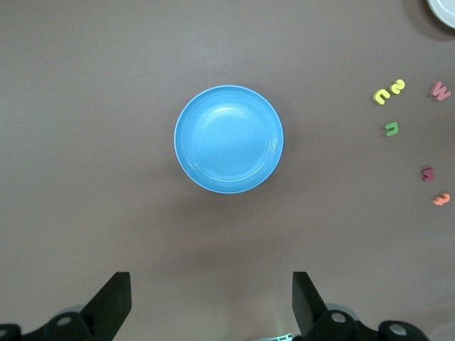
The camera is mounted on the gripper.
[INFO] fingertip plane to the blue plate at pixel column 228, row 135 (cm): 35.9
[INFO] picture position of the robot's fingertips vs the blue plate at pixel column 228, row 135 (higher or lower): lower
